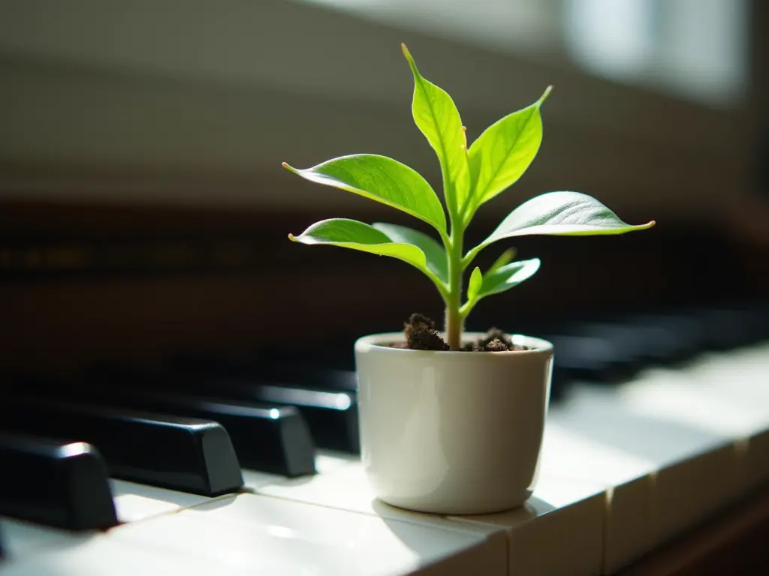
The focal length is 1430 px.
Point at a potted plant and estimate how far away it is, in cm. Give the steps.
Location: (452, 376)
Edge pixels: (406, 49), (452, 510)
Apparent size = √((452 - 406)² + (510 - 49)²) = 463 px
Physical size ≈ 8.7 cm
Depth = focal length · physical size / apparent size = 1430 · 8.7 / 463 = 26.9 cm
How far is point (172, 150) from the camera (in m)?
0.389
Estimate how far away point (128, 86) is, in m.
0.378
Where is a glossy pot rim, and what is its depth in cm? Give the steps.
Location: (468, 337)
Edge pixels: (354, 346), (553, 347)
Apparent size = √((553 - 354)² + (347 - 346)²) = 199 px
Physical size ≈ 3.9 cm
Depth = focal length · physical size / apparent size = 1430 · 3.9 / 199 = 28.0 cm
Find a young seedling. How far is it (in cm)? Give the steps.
Location: (461, 201)
Edge pixels: (283, 164), (652, 223)
Apparent size = √((652 - 283)² + (223 - 164)²) = 374 px
Physical size ≈ 7.1 cm
Depth = focal length · physical size / apparent size = 1430 · 7.1 / 374 = 27.1 cm
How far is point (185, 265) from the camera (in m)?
0.394
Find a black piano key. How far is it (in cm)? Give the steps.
Location: (240, 421)
Edge pixels: (28, 380), (314, 449)
Apparent size = √((314 - 28)² + (449 - 380)²) = 294 px
Physical size ≈ 6.1 cm
Depth = focal length · physical size / apparent size = 1430 · 6.1 / 294 = 29.7 cm
